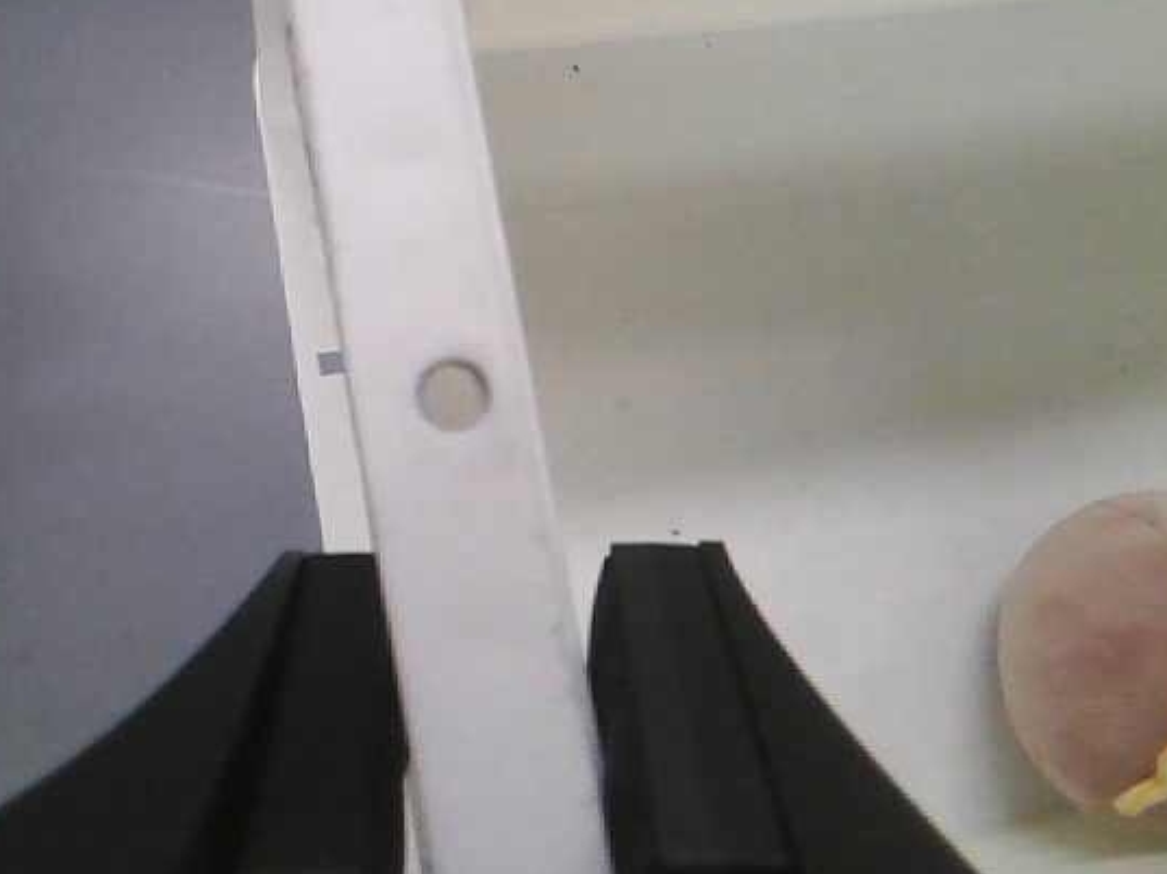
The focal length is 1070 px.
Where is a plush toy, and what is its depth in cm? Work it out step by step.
Location: (1115, 633)
Edge pixels: (1109, 498), (1109, 814)
Apparent size = 814 - 498 = 316 px
Real size ~ 7.9 cm
Distance from the camera = focal length * real size / apparent size = 1070 * 7.9 / 316 = 26.8 cm
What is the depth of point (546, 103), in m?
0.352
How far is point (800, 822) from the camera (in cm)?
7.2
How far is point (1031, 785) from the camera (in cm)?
29.4
